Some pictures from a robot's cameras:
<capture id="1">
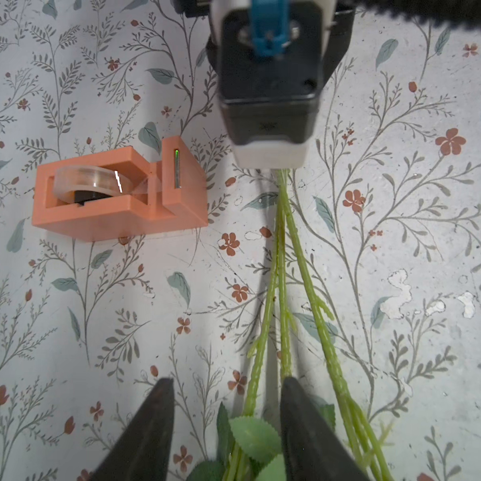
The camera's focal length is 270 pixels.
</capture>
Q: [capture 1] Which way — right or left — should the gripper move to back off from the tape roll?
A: Right.
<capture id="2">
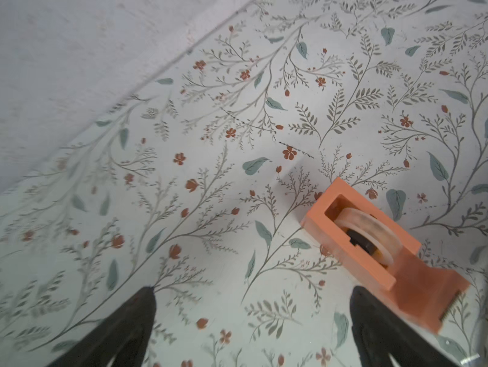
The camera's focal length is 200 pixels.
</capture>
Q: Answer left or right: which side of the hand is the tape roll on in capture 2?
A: Right.
